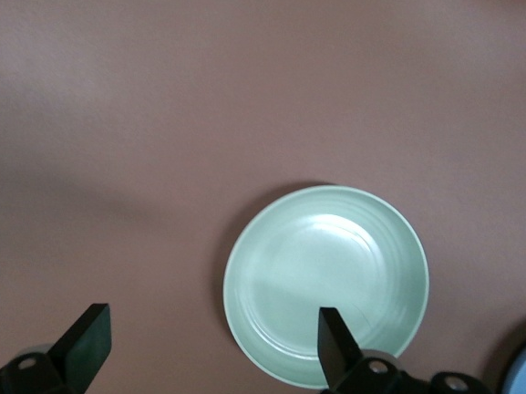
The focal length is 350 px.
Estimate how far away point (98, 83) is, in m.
0.326
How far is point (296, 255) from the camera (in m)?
0.346
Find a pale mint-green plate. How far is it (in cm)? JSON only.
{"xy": [328, 245], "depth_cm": 34.8}
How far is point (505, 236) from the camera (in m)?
0.367
